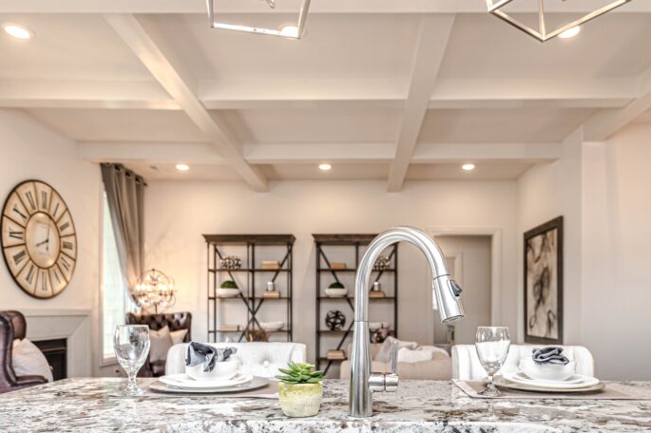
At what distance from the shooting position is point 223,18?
10.5 feet

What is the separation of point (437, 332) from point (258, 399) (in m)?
6.99

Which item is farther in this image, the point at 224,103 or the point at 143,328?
the point at 224,103

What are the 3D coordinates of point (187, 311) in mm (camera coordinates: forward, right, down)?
(7279, -1628, 1144)

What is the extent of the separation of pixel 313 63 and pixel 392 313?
404 cm

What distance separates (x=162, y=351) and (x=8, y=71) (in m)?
2.79

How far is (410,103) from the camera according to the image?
159 inches

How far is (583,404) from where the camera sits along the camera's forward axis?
4.02 ft

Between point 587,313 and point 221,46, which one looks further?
point 587,313

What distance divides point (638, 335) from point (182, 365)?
4.04 m

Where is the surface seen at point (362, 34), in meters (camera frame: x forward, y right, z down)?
(3.37, 0.21, -1.01)

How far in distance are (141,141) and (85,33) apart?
7.94 ft

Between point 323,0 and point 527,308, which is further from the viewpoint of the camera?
point 527,308

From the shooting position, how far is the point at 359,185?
7.39 metres

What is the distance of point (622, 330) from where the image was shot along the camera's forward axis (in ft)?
15.4

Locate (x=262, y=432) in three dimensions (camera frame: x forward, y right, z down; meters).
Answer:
(1.05, -0.11, 0.38)

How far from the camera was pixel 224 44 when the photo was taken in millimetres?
3586

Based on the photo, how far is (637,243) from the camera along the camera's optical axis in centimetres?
475

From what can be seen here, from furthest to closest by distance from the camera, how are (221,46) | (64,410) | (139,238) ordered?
1. (139,238)
2. (221,46)
3. (64,410)

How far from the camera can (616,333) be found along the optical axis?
4.71 meters

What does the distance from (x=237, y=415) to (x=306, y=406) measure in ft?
0.45

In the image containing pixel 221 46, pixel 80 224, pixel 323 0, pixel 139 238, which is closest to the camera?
pixel 323 0

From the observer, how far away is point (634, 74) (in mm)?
3846
